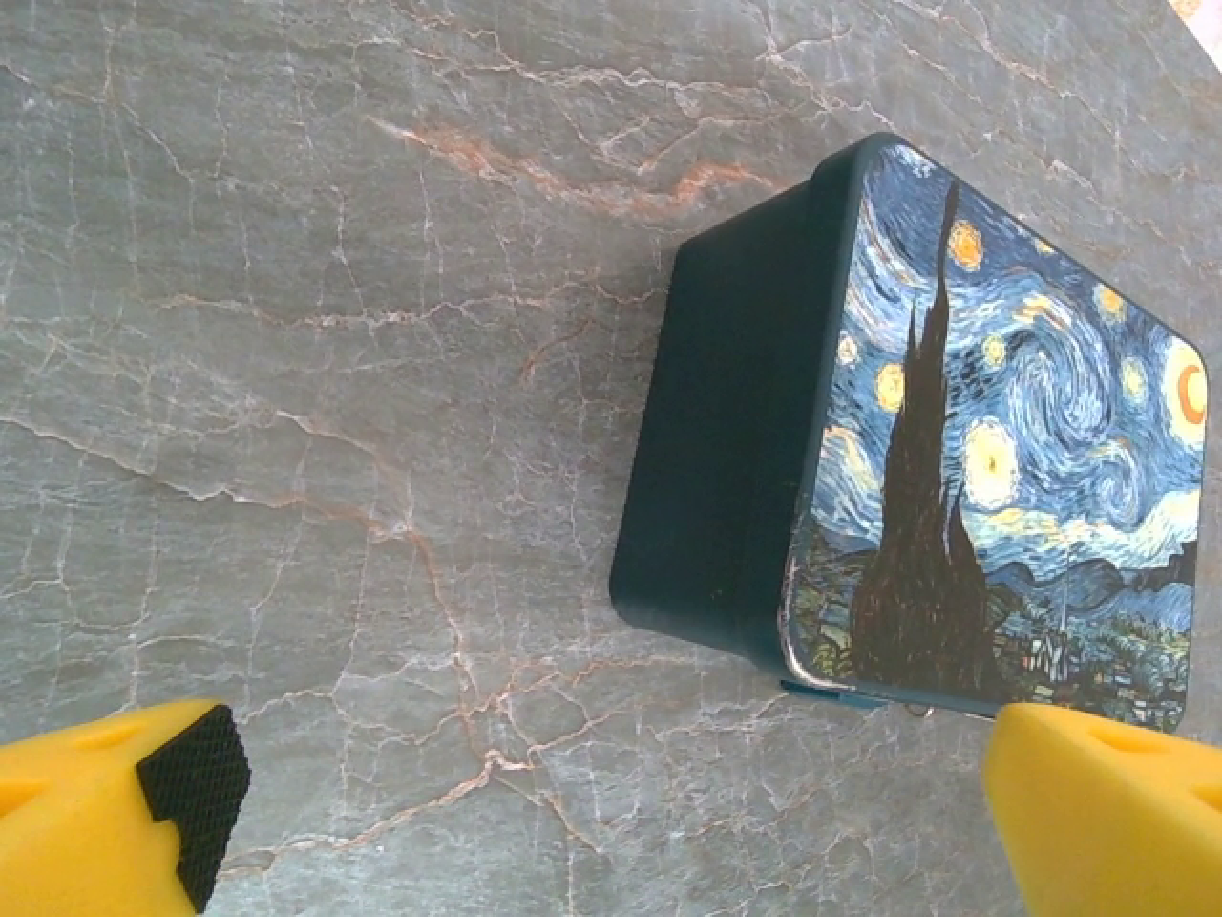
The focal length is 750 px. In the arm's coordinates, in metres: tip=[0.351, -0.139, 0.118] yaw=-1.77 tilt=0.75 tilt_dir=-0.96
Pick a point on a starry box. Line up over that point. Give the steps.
Starry box: pixel (913, 488)
Spot straight below the gripper: (380, 630)
Gap right in the picture ≈ 0.102 m
Gap up in the picture ≈ 0.033 m
Picture right, in the arm's axes = (cos(yaw), sin(yaw)) = (cos(-1.77), sin(-1.77)) = (-0.198, -0.980)
Picture up, in the arm's axes = (-sin(yaw), cos(yaw)) = (0.980, -0.198)
Move = gap right × picture right + gap up × picture up = 0.102 × (-0.198, -0.980) + 0.033 × (0.980, -0.198) = (0.012, -0.106) m
New position = tip + move = (0.351, -0.139) + (0.012, -0.106) = (0.363, -0.245) m
Length of the move = √(0.012² + (-0.106)²) = 0.107 m
Lined up before moving (within 0.02 m)? 0.107 ≥ 0.02, so no
